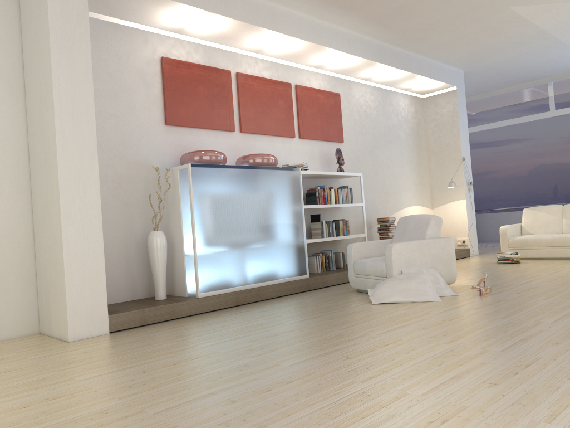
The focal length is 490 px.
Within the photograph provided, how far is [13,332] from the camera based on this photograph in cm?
450

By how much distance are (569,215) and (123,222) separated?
6.98 meters

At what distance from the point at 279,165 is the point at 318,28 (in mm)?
1915

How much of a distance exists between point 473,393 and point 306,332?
1693 millimetres

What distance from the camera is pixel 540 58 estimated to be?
9.17 m

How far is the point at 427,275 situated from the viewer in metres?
5.08

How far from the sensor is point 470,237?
932 centimetres

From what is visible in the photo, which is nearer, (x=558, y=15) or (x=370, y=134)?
(x=558, y=15)

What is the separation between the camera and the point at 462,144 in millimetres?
9377

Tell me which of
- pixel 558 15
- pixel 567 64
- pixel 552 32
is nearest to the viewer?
pixel 558 15

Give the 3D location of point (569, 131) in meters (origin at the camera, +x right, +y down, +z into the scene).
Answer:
(8.76, -2.54, 15.19)

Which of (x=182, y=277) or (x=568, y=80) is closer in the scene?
(x=182, y=277)

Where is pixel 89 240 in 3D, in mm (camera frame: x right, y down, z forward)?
(-1706, 231, 4317)

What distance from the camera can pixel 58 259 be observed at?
13.9ft

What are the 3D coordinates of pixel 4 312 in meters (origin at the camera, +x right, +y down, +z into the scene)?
(-2.54, 0.89, 4.46)

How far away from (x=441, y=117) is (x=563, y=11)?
2.91 m

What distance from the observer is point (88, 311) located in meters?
4.27

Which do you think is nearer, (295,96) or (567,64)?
(295,96)

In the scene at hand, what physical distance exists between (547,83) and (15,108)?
10.3 m

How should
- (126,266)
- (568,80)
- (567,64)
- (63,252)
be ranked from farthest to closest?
(568,80), (567,64), (126,266), (63,252)

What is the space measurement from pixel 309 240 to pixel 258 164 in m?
1.32

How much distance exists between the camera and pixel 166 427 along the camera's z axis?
2163mm

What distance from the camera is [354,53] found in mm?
7194
